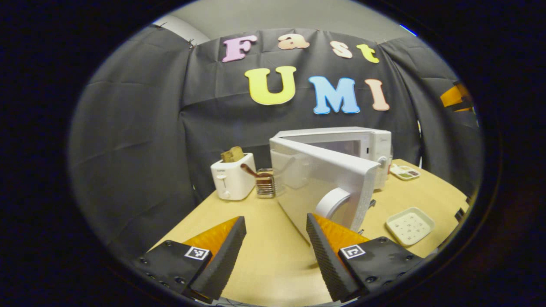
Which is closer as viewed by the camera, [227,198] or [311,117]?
[227,198]

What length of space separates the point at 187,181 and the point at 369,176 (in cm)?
95.7

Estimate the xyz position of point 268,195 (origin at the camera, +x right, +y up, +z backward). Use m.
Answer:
(-0.019, -0.198, -0.561)

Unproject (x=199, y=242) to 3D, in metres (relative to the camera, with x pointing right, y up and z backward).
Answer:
(-0.059, -0.080, -0.078)

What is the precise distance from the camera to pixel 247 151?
86.7cm

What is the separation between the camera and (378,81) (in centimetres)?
76.1

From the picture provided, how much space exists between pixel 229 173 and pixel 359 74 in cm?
121.7

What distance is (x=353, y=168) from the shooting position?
126 millimetres

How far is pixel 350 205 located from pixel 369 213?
0.337 m

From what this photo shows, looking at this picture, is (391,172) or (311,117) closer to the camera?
(391,172)

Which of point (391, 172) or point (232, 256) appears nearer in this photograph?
point (232, 256)

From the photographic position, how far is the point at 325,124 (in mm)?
862

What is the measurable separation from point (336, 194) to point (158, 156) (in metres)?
0.869

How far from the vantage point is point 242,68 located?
81.0cm

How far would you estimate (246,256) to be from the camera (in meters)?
0.248

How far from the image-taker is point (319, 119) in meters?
0.858

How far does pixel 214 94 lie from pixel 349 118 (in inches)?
37.65

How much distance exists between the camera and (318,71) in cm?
80.7

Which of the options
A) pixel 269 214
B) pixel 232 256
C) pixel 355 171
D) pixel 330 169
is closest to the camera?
pixel 232 256

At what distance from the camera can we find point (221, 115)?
32.51 inches

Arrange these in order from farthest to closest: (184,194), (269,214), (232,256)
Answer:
(184,194)
(269,214)
(232,256)

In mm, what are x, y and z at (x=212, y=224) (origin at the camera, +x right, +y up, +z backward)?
(-202, -270, -378)

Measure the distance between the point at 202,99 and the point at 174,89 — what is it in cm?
24.1
